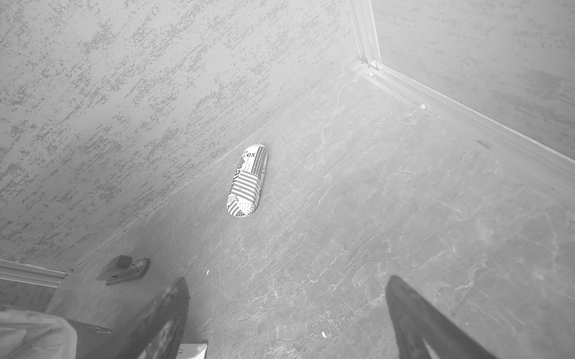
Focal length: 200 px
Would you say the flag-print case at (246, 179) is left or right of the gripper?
left

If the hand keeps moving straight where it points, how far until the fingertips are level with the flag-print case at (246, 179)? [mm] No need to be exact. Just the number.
293

